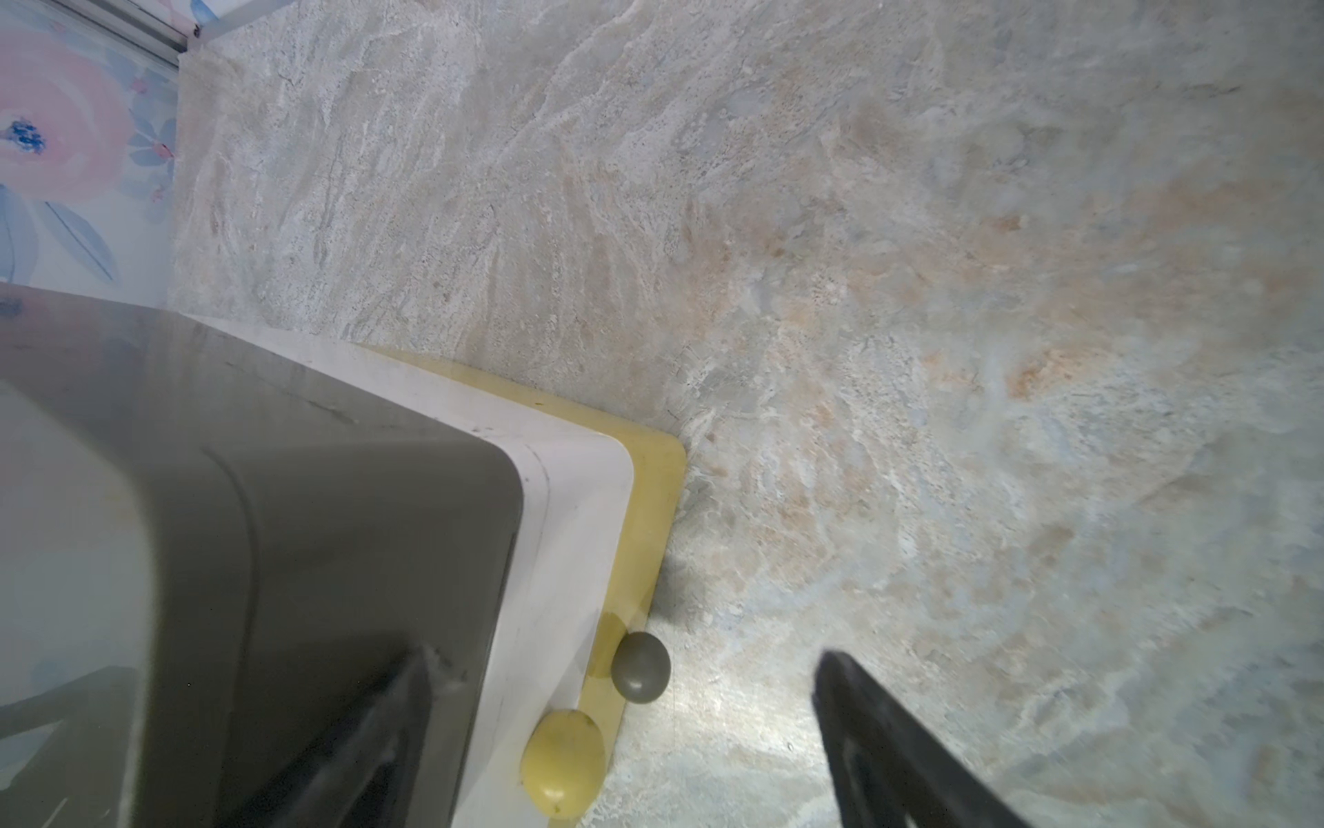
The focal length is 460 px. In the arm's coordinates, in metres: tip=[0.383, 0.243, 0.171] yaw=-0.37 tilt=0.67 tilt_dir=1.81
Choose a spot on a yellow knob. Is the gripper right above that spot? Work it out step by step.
Yellow knob: pixel (563, 766)
Going straight down, the gripper lands at: (761, 542)
Gap right in the image ≈ -0.049 m
Gap up in the image ≈ -0.056 m
Image right, in the arm's axes = (cos(yaw), sin(yaw)) = (cos(-0.37), sin(-0.37)) = (0.932, -0.362)
Image up, in the arm's axes = (-sin(yaw), cos(yaw)) = (0.362, 0.932)
Move = gap right · image right + gap up · image up = -0.049 · (0.932, -0.362) + (-0.056) · (0.362, 0.932) = (-0.066, -0.034) m
Target = tip + move = (0.383, 0.243) + (-0.066, -0.034) = (0.317, 0.209) m
Length of the move = √((-0.066)² + (-0.034)²) = 0.074 m
Lined up (within 0.02 m)? 0.074 ≥ 0.02, so no
